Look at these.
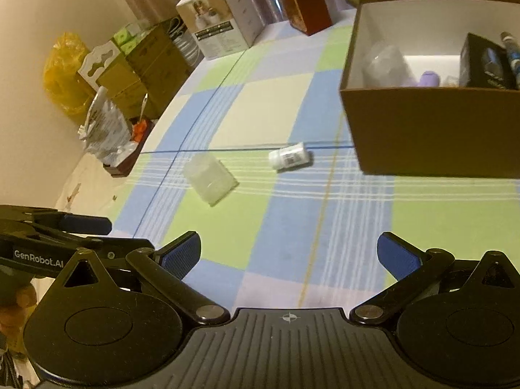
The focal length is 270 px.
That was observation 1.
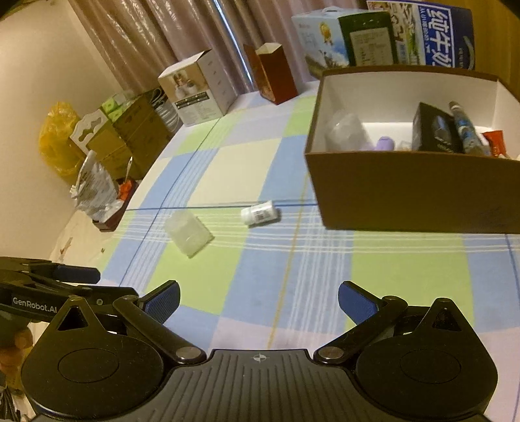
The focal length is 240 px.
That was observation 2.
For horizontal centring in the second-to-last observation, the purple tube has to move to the left.
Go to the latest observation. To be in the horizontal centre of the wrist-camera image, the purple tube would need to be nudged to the left.
